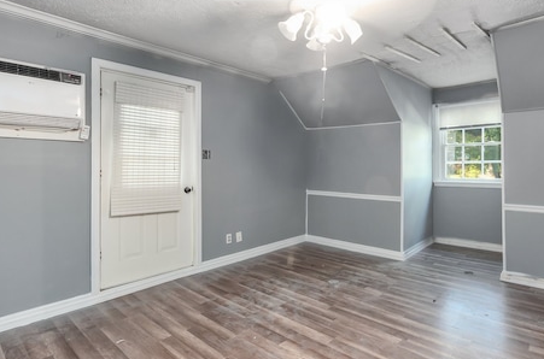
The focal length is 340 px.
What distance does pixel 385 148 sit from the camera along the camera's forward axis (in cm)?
436

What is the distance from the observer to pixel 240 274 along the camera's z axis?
381 centimetres

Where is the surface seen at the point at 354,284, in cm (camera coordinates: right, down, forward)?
(86, 109, 342)

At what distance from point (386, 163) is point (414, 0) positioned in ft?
7.81

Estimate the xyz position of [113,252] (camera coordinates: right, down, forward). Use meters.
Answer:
(-1.46, 0.68, 3.25)

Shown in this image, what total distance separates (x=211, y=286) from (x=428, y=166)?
3.56m

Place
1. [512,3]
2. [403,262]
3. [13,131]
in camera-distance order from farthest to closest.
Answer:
1. [403,262]
2. [13,131]
3. [512,3]

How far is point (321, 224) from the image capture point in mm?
5083

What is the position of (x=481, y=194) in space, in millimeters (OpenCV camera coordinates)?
(2973, 211, 4523)

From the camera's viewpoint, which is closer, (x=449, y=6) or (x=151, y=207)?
(x=449, y=6)

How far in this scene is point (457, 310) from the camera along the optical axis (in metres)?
2.76

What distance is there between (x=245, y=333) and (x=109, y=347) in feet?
3.04

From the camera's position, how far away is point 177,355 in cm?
228

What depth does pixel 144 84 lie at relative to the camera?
11.2 ft

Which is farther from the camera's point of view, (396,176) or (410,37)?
(396,176)

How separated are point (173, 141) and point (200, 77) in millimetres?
805

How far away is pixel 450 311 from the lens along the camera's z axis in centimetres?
274

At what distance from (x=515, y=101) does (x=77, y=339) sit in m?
4.38

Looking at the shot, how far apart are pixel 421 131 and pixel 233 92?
8.86 feet

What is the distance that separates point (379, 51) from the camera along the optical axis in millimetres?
3347

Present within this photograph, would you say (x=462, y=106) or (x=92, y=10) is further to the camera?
(x=462, y=106)

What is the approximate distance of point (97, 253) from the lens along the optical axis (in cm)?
312

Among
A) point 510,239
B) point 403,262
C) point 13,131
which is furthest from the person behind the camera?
point 403,262
